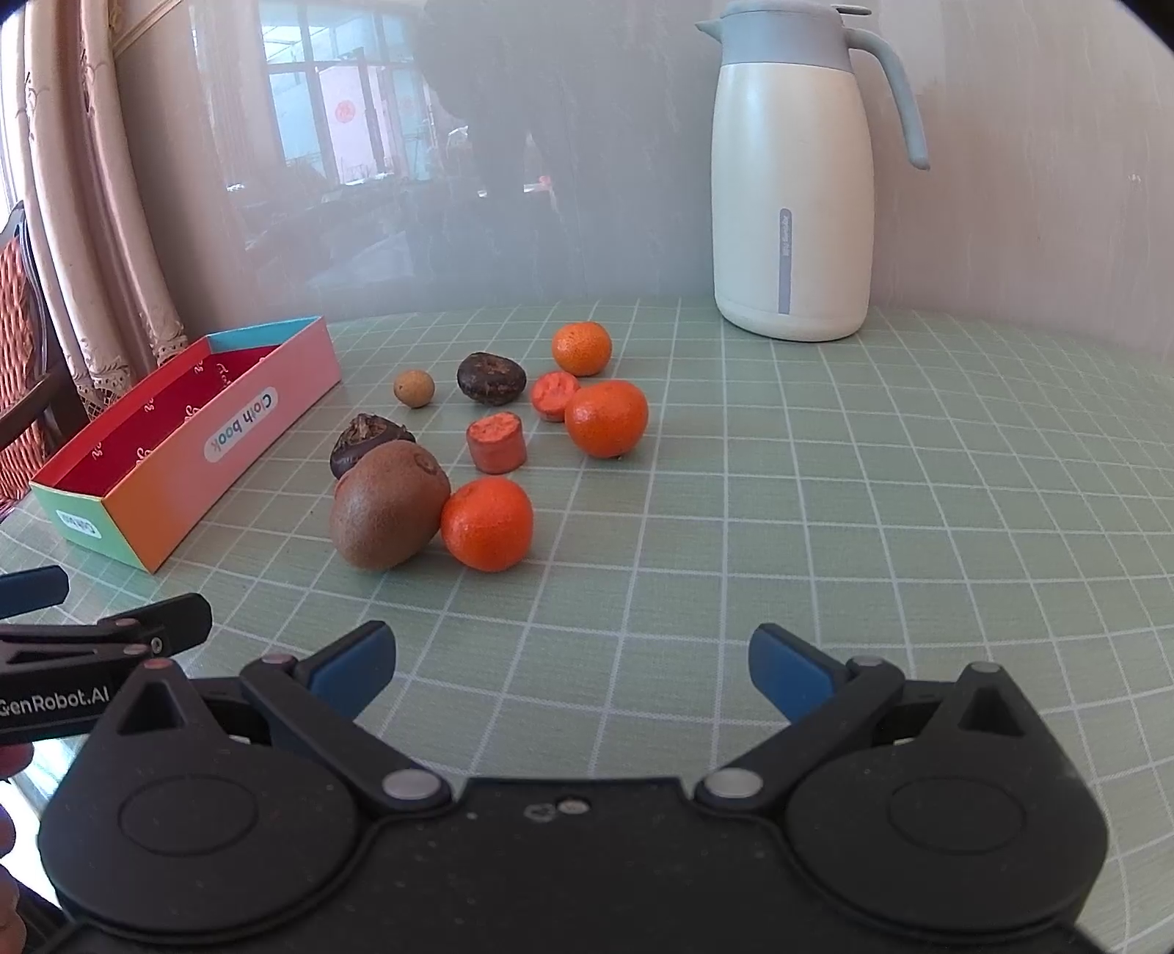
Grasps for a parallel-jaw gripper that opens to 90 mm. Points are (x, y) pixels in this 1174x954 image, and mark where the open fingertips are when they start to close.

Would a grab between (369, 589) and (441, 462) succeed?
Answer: Yes

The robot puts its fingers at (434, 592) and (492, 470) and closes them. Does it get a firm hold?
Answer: Yes

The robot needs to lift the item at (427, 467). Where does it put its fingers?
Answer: [[403, 583], [448, 464]]

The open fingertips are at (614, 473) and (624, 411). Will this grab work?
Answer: Yes

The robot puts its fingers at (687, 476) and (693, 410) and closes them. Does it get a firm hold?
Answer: No

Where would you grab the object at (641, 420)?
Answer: [[550, 442], [666, 441]]

